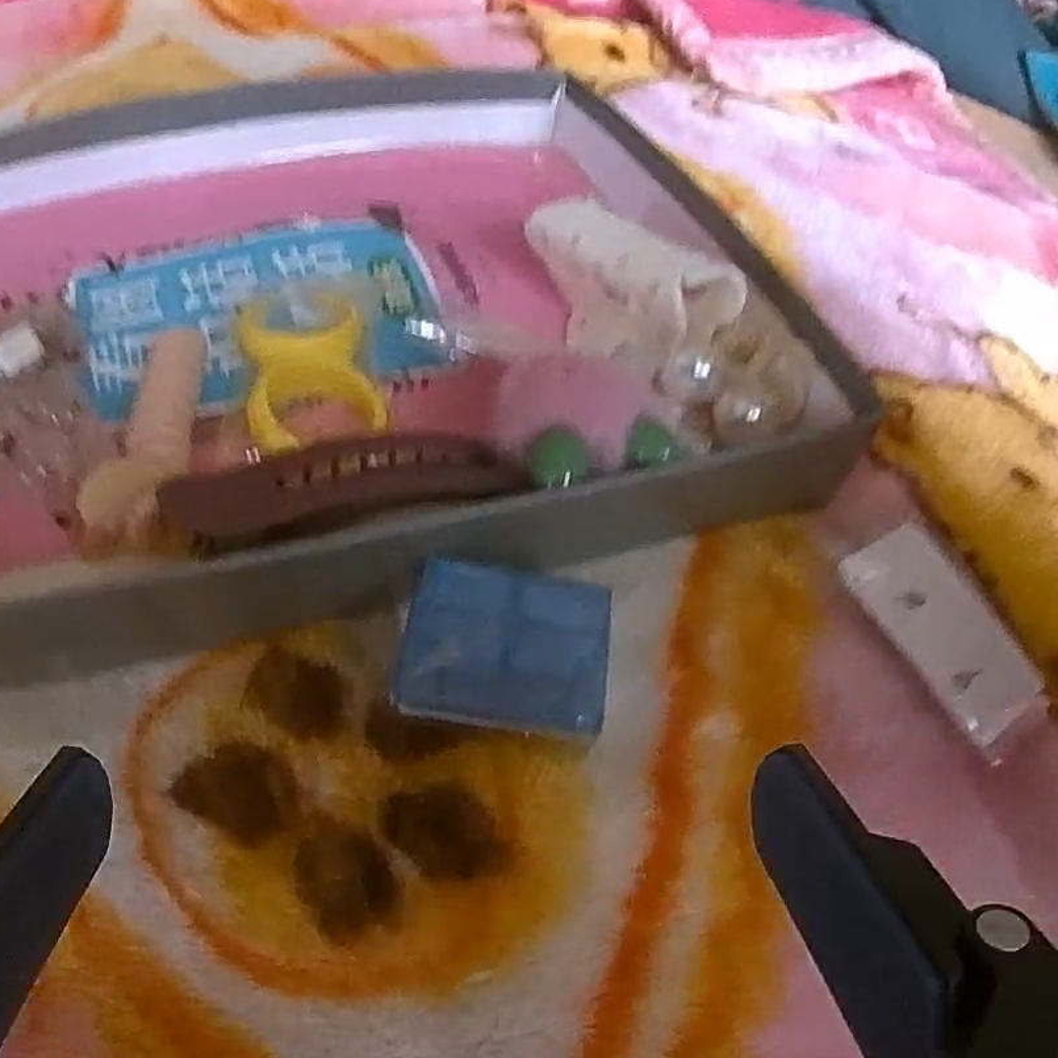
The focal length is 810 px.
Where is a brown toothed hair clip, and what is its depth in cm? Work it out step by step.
Location: (337, 488)
Edge pixels: (161, 520), (506, 449)
Size in pixels = √((506 − 161)² + (520 − 449)²) = 352 px
Actual size ≈ 8.0 cm
Depth = focal length × actual size ÷ size in pixels = 810 × 8.0 ÷ 352 = 18.4 cm
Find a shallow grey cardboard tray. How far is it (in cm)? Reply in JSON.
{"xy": [297, 577], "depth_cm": 16.8}
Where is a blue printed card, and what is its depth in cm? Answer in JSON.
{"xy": [218, 301], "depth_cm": 25.1}
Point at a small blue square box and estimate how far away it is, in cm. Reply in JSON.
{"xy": [507, 652], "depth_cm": 16.3}
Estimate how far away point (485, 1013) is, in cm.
13.5
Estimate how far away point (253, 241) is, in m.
0.274
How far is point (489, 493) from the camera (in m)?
0.182
